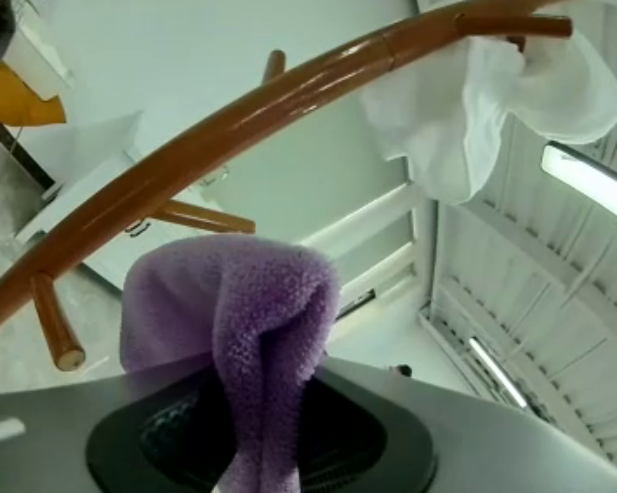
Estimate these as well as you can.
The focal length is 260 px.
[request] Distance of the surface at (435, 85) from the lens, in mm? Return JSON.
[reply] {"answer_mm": 195}
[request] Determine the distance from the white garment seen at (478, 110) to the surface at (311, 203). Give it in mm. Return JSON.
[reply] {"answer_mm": 2029}
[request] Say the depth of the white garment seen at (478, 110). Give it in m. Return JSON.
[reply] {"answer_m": 0.199}
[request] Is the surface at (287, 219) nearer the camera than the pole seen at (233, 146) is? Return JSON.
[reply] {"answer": false}
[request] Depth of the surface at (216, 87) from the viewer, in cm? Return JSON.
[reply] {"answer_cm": 123.1}
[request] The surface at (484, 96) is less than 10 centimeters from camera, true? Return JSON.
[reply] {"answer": false}
